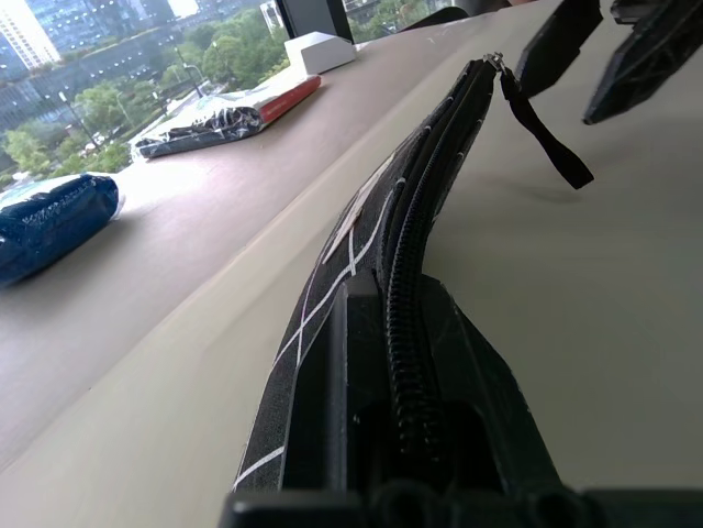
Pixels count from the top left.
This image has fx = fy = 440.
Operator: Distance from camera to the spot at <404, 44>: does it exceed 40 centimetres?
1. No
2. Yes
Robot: 2.
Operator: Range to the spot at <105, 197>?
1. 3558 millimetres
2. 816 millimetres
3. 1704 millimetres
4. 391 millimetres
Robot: 4.
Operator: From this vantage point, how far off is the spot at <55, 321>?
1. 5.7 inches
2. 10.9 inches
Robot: 2.
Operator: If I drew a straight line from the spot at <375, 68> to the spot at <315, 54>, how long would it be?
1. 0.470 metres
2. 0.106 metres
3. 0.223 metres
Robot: 2.
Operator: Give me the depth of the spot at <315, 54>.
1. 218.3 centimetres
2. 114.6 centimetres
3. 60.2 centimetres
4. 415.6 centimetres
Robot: 3.
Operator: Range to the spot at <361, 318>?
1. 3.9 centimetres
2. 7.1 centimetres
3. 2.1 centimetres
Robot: 2.
